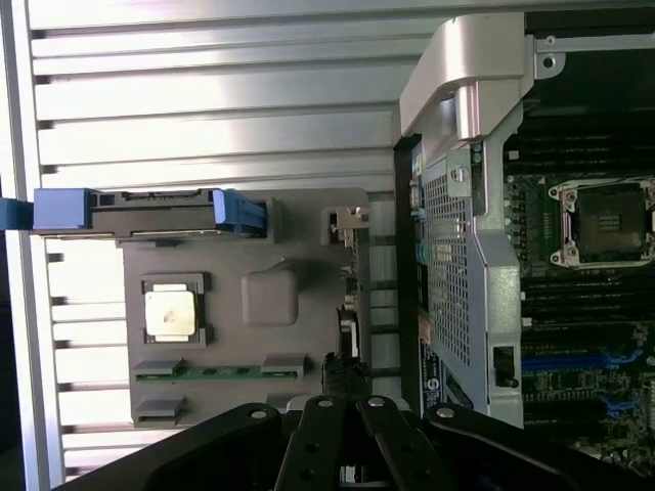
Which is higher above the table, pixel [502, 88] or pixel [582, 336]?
pixel [502, 88]
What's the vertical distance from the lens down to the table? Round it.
36 cm
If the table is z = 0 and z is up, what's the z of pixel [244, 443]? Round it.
27 cm
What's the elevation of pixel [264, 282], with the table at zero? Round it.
14 cm
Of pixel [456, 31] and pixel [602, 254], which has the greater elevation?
pixel [456, 31]
